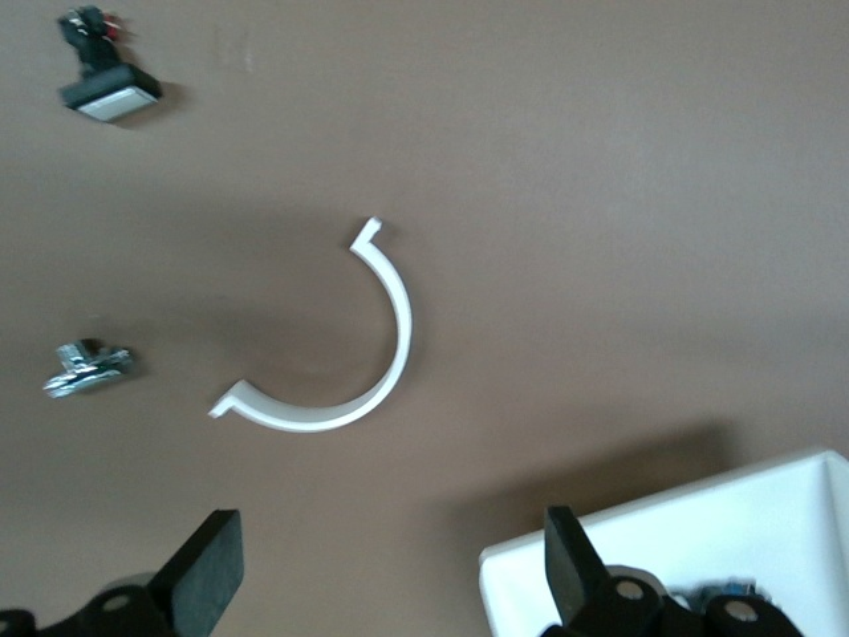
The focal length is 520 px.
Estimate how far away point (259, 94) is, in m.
0.35
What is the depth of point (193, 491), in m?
0.43
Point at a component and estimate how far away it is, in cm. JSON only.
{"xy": [89, 364], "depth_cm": 38.4}
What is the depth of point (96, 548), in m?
0.45
